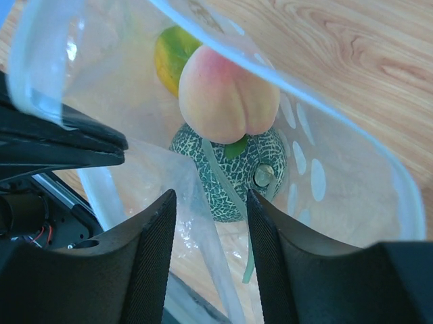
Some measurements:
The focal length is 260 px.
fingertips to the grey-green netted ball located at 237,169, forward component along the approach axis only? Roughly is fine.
2 inches.
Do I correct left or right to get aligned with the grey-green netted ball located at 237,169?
It's right for the grey-green netted ball located at 237,169.
